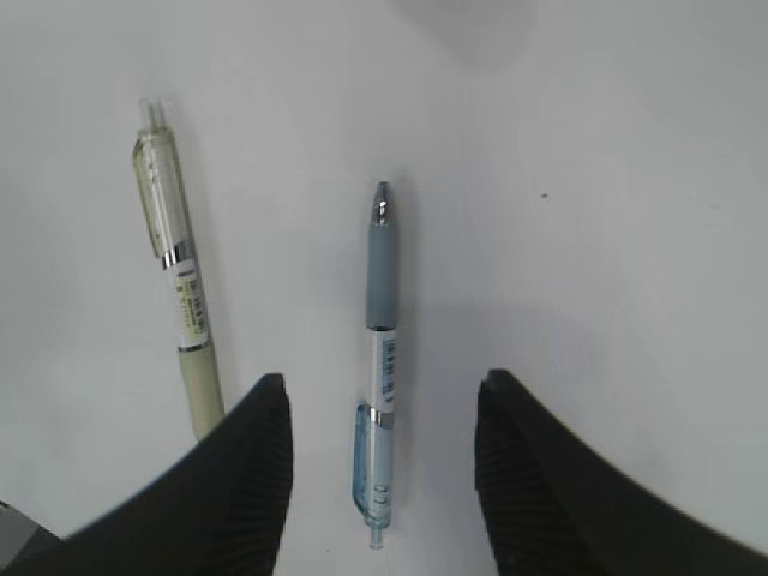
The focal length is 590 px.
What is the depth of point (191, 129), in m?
0.223
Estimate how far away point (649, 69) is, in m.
0.209
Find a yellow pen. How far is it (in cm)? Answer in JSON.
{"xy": [178, 301], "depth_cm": 22.7}
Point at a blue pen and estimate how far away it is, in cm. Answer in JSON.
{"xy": [381, 361], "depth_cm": 22.6}
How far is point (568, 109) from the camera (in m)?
0.213
